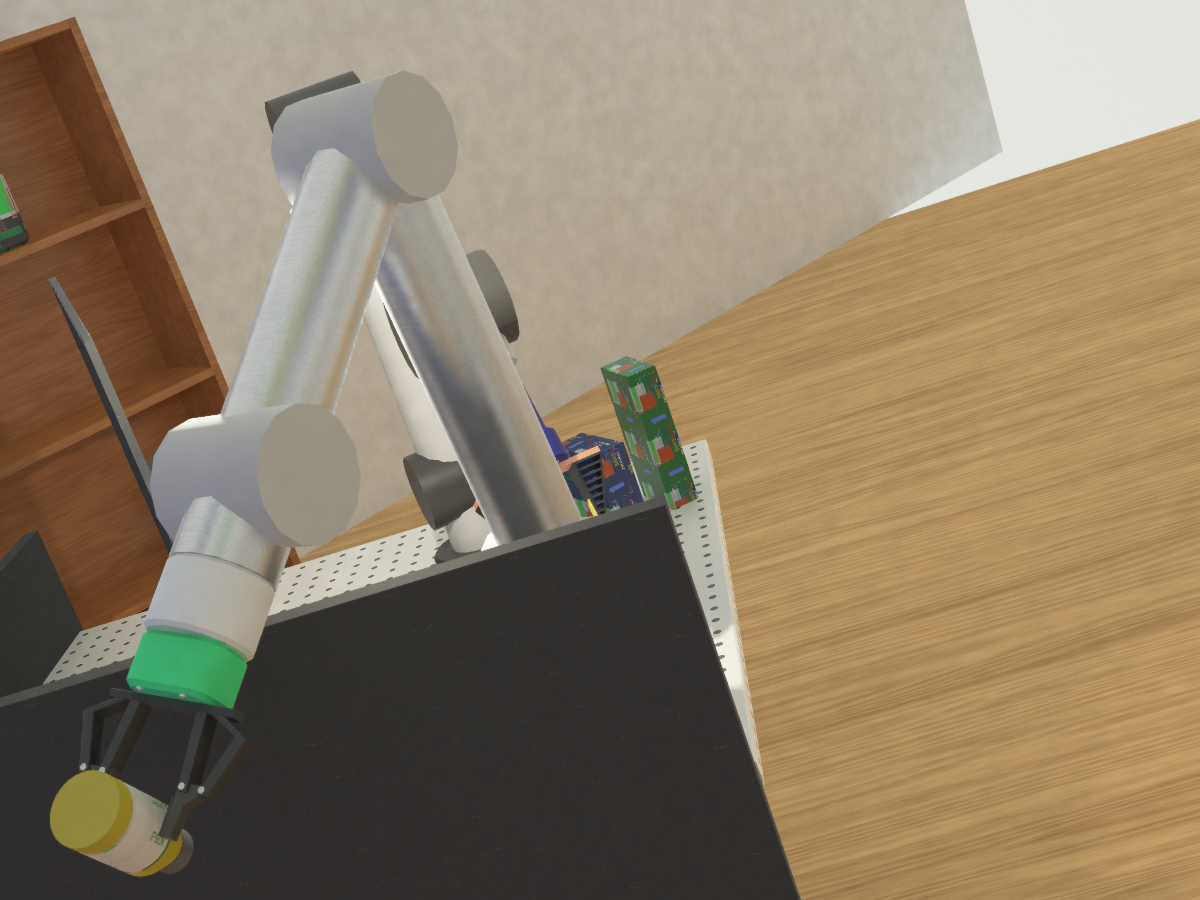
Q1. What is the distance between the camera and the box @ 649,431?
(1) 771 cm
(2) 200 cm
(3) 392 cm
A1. 2

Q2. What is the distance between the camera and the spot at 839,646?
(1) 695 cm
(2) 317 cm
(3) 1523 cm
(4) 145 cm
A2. 2

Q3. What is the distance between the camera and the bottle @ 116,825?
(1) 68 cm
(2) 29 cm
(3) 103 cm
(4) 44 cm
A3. 3

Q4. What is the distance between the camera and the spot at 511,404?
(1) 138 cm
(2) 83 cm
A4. 1

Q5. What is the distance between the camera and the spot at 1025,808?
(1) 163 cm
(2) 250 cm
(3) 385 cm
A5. 2

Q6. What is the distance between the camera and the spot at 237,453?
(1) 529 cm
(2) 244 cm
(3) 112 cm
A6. 3

